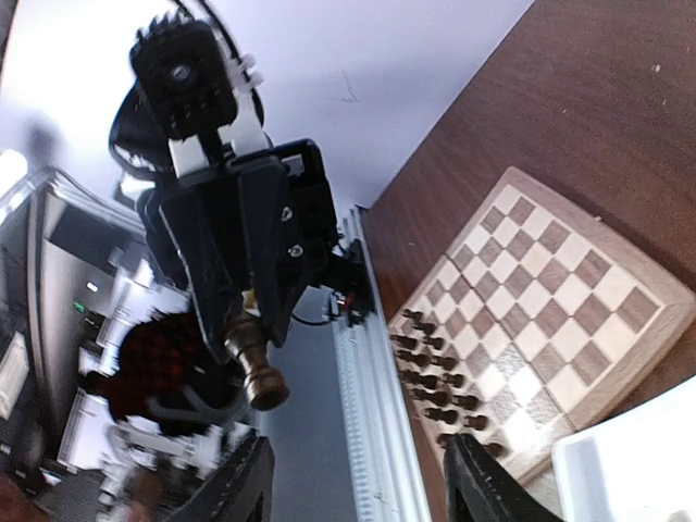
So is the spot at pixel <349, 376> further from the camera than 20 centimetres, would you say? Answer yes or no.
yes
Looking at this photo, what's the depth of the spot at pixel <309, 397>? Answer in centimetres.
About 69.2 centimetres.
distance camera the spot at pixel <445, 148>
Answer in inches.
The camera is 24.4 inches from the spot at pixel <445, 148>.
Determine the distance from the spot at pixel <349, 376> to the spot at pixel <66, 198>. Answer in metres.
The distance is about 0.683 metres.
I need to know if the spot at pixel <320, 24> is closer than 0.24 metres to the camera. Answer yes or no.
no
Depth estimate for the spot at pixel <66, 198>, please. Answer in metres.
Close to 0.611 metres.
